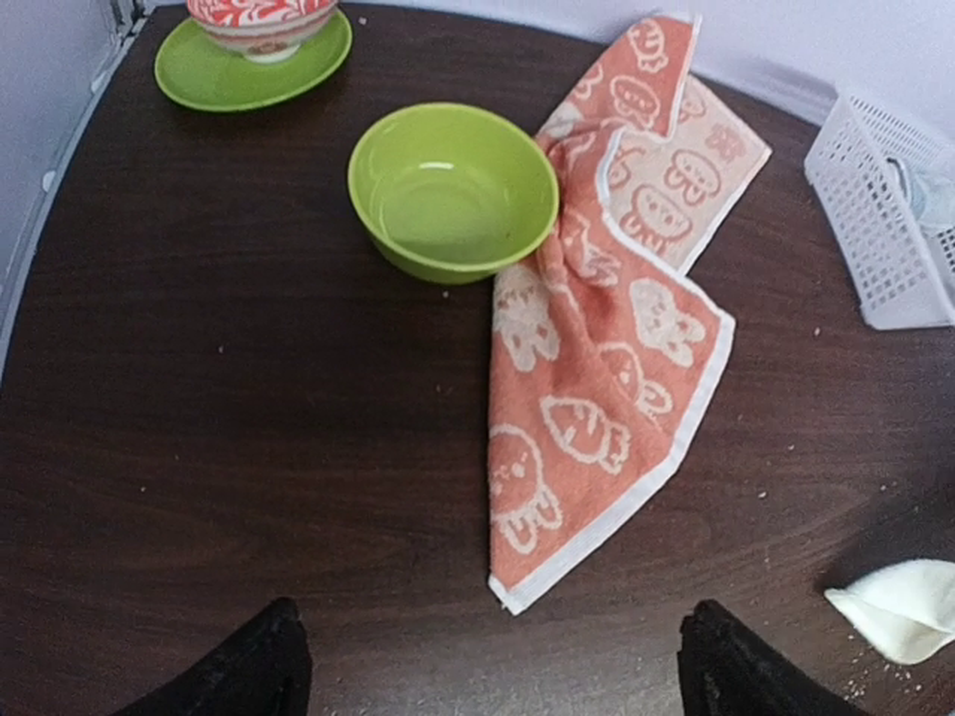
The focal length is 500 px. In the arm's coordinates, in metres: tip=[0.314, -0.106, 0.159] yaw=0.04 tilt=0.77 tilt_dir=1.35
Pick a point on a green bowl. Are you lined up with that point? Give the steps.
Green bowl: at (455, 197)
Where the gripper would land if lowered straight down: (420, 572)
Error right in the image ~ 0.009 m
Error up in the image ~ 0.212 m
Image right, in the arm's axes = (cos(yaw), sin(yaw)) = (cos(0.04), sin(0.04)) = (0.999, 0.040)
Image up, in the arm's axes = (-sin(yaw), cos(yaw)) = (-0.040, 0.999)
Move = error right * image right + error up * image up = 0.009 * (0.999, 0.040) + 0.212 * (-0.040, 0.999) = (0.001, 0.212) m
Target = tip + move = (0.314, -0.106) + (0.001, 0.212) = (0.315, 0.106) m
Distance to move = sqrt(0.001**2 + 0.212**2) = 0.212 m
Lined up (within 0.02 m)? 0.212 >= 0.02, so no
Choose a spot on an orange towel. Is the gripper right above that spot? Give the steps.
Orange towel: at (612, 346)
Where the gripper would land if lowered straight down: (420, 572)
Error right in the image ~ 0.105 m
Error up in the image ~ 0.126 m
Image right, in the arm's axes = (cos(yaw), sin(yaw)) = (cos(0.04), sin(0.04)) = (0.999, 0.040)
Image up, in the arm's axes = (-sin(yaw), cos(yaw)) = (-0.040, 0.999)
Move = error right * image right + error up * image up = 0.105 * (0.999, 0.040) + 0.126 * (-0.040, 0.999) = (0.100, 0.130) m
Target = tip + move = (0.314, -0.106) + (0.100, 0.130) = (0.414, 0.024) m
Distance to move = sqrt(0.100**2 + 0.130**2) = 0.164 m
Lined up (within 0.02 m)? 0.164 >= 0.02, so no
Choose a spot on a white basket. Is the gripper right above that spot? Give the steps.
White basket: at (903, 269)
Where the gripper would land if lowered straight down: (420, 572)
Error right in the image ~ 0.375 m
Error up in the image ~ 0.204 m
Image right, in the arm's axes = (cos(yaw), sin(yaw)) = (cos(0.04), sin(0.04)) = (0.999, 0.040)
Image up, in the arm's axes = (-sin(yaw), cos(yaw)) = (-0.040, 0.999)
Move = error right * image right + error up * image up = 0.375 * (0.999, 0.040) + 0.204 * (-0.040, 0.999) = (0.366, 0.219) m
Target = tip + move = (0.314, -0.106) + (0.366, 0.219) = (0.680, 0.113) m
Distance to move = sqrt(0.366**2 + 0.219**2) = 0.427 m
Lined up (within 0.02 m)? 0.427 >= 0.02, so no
